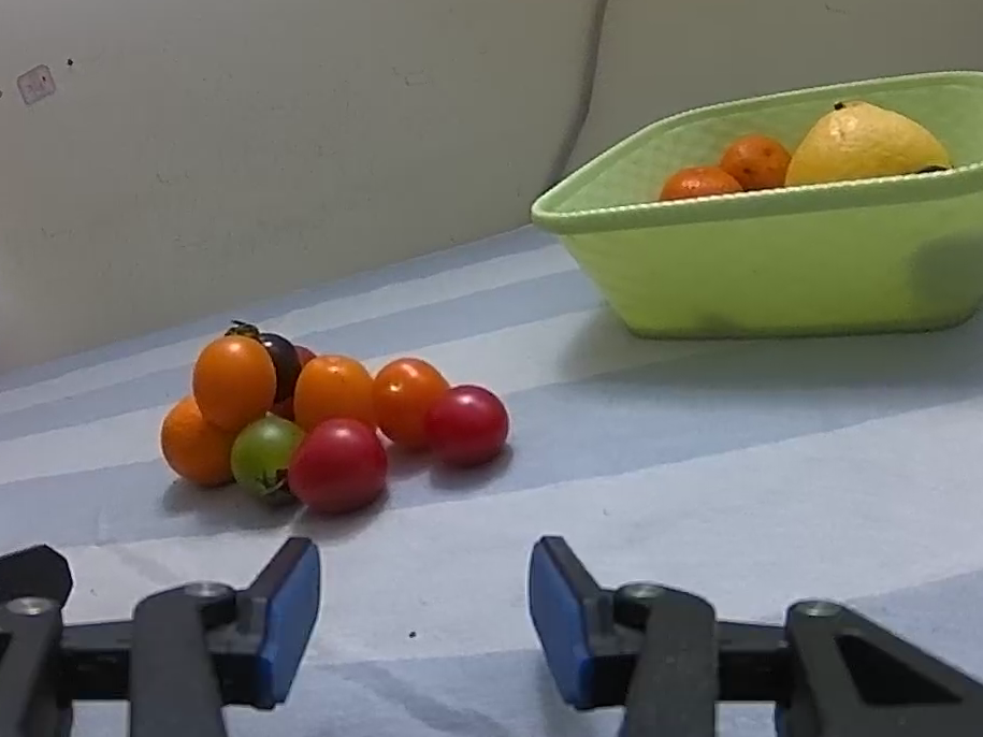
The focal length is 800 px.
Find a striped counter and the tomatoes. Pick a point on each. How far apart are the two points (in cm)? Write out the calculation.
Striped counter: at (814, 451), depth ~ 18.9 cm
Tomatoes: at (337, 466), depth ~ 23.8 cm
Offset across the image ~ 12.7 cm
Depth offset = 23.8 - 18.9 = 4.9 cm
Straight-line distance = sqrt(offset across the image**2 + depth offset**2) = sqrt(12.7**2 + 4.9**2) = 13.6 cm
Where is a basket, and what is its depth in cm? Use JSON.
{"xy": [794, 277], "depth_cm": 22.3}
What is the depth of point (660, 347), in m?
0.272
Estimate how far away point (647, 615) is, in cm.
9.4
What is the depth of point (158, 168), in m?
0.557
